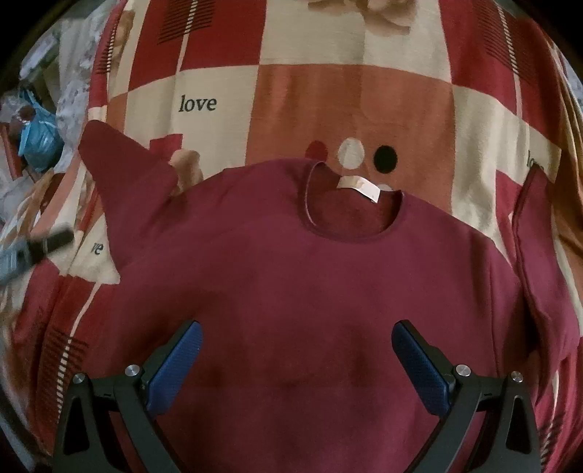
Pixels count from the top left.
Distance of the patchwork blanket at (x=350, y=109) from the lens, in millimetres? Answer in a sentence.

That's 211 millimetres.

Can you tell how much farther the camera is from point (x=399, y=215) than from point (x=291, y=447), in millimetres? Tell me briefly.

111 millimetres farther.

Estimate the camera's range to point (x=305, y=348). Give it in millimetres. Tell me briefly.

135 millimetres.

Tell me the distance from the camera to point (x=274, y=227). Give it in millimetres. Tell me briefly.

Close to 211 millimetres.

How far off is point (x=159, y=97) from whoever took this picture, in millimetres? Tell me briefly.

232 millimetres from the camera.

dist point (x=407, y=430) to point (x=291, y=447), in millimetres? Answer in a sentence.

They're about 69 millimetres apart.

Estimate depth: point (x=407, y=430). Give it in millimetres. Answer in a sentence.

Its depth is about 90 millimetres.

